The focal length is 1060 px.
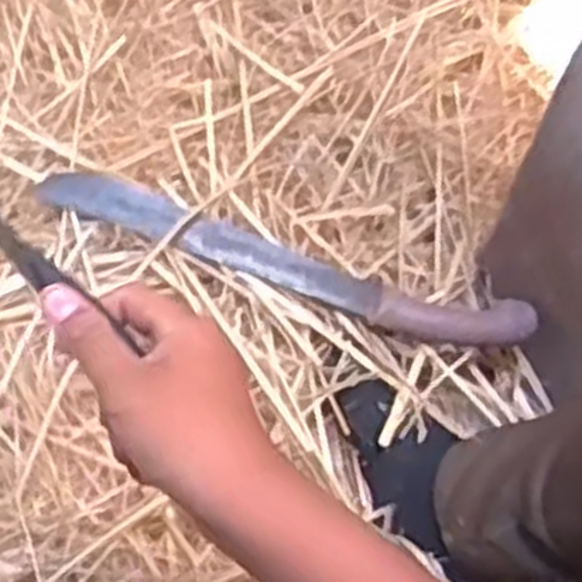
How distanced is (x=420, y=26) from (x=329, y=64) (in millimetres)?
95

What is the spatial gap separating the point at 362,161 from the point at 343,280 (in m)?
0.142

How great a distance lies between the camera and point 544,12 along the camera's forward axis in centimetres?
107.8

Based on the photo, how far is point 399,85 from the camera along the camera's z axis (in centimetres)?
96.7

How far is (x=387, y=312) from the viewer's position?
844 mm

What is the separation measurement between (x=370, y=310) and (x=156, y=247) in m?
0.178

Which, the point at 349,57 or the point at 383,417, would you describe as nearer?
the point at 383,417

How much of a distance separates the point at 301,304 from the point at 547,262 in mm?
195

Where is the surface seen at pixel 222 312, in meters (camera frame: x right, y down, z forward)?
(-0.055, 0.018, 0.847)

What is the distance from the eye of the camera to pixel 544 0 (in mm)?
1077

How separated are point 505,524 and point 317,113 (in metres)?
0.411

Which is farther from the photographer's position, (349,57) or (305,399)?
(349,57)

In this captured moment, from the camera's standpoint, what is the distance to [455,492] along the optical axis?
30.44 inches

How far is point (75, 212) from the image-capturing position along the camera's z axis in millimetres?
852

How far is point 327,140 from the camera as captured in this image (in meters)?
0.950

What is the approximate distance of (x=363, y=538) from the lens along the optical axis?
43.4cm

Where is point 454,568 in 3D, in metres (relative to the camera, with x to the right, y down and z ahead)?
(0.124, 0.211, 0.801)

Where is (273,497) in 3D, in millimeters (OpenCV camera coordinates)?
(-7, 87, 440)

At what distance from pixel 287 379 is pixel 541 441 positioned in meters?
0.212

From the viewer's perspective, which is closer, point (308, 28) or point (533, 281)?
point (533, 281)

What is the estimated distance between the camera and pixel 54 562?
0.745 meters
